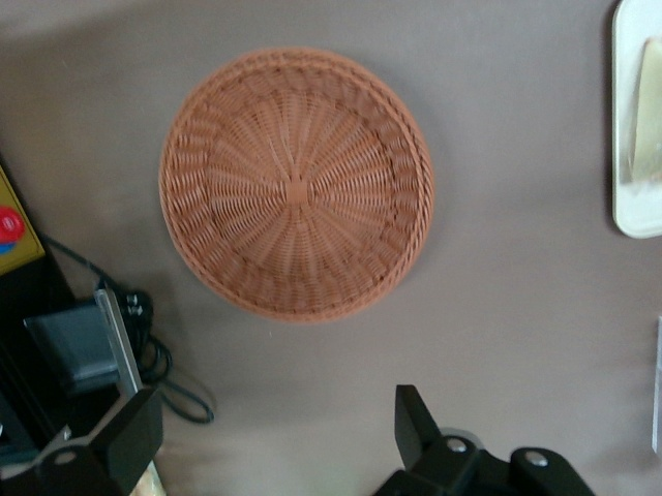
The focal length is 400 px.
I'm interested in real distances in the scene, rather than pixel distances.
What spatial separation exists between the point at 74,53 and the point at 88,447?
1.599 ft

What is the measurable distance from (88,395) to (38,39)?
43.2 centimetres

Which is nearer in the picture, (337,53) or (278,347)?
(337,53)

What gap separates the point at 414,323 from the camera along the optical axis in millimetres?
529

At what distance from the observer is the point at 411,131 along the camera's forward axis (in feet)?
1.31

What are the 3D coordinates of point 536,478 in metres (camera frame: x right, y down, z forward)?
(0.048, 0.054, 0.095)

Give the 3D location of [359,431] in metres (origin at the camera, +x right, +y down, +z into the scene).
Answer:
(0.038, 0.264, 0.592)

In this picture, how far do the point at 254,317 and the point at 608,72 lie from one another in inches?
19.57

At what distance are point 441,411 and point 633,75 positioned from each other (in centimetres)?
46.9

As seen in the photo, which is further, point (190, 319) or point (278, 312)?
point (190, 319)

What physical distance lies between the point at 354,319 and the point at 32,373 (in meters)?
0.38

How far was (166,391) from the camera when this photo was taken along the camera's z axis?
1.910ft

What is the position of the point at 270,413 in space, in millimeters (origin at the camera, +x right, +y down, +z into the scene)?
(-93, 237, 590)

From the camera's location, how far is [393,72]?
0.43 metres

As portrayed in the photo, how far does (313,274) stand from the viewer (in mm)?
495

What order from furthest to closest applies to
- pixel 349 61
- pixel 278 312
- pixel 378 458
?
pixel 378 458 > pixel 278 312 > pixel 349 61

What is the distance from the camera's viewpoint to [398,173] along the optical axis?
1.450 feet

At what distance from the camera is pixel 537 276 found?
498 millimetres

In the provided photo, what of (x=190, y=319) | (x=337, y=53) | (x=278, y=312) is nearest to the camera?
(x=337, y=53)

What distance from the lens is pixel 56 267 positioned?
52.5 centimetres

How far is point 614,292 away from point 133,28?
64.4 centimetres

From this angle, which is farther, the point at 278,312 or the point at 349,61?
the point at 278,312

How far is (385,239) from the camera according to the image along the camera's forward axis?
1.535 feet
